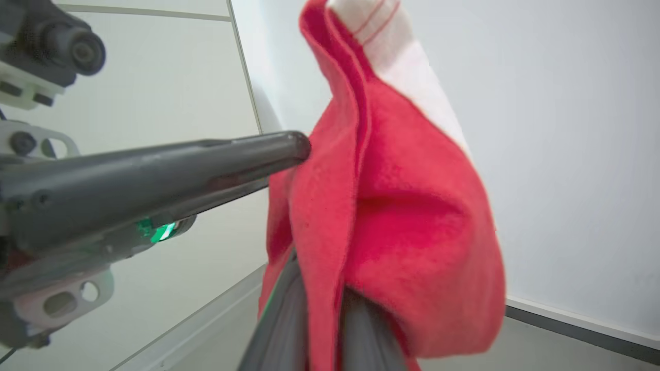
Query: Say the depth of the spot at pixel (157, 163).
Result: 6.7 centimetres
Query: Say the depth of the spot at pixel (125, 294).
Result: 49.9 centimetres
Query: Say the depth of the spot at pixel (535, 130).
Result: 48.0 centimetres
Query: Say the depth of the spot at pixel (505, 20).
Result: 44.4 centimetres
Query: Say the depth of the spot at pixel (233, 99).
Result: 73.0 centimetres
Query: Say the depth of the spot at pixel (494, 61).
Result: 48.1 centimetres
